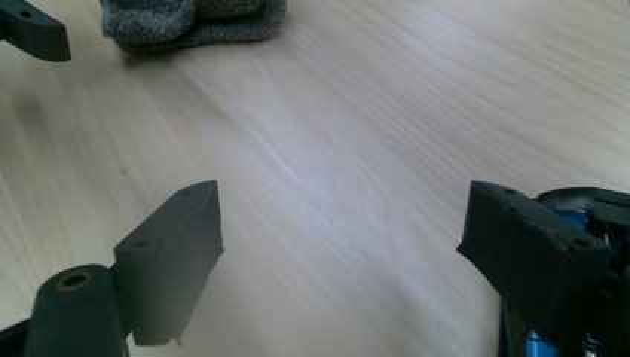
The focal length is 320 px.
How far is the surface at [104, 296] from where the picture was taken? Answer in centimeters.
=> 5.4
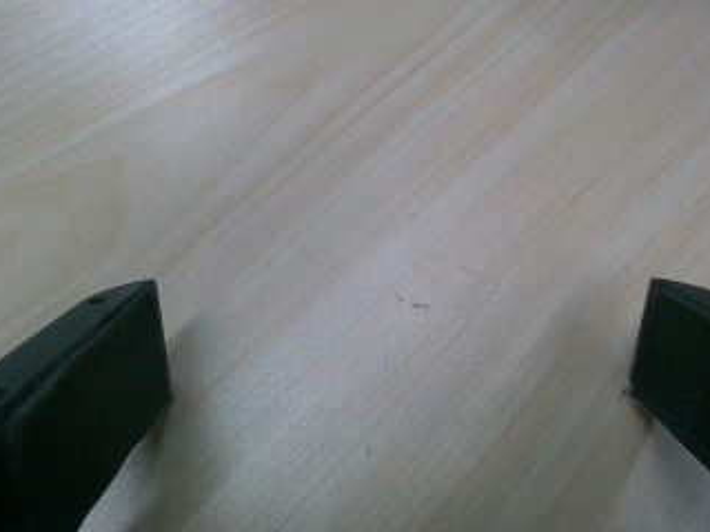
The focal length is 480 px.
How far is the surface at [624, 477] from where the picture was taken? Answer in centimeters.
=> 9.3
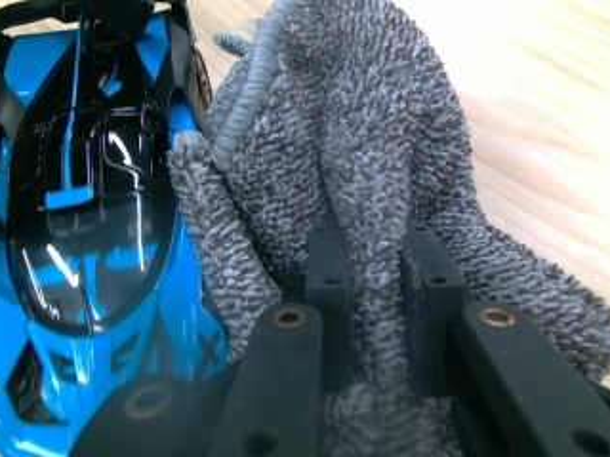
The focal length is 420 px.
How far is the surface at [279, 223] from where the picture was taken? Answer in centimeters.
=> 8.7
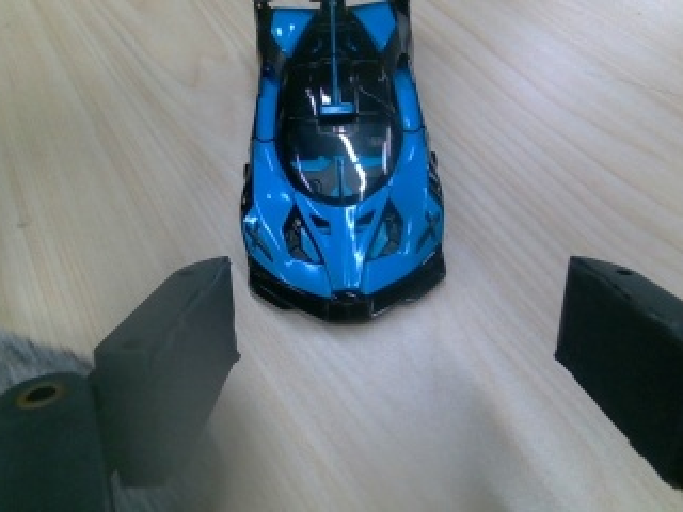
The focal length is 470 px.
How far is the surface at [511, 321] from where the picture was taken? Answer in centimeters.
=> 15.1
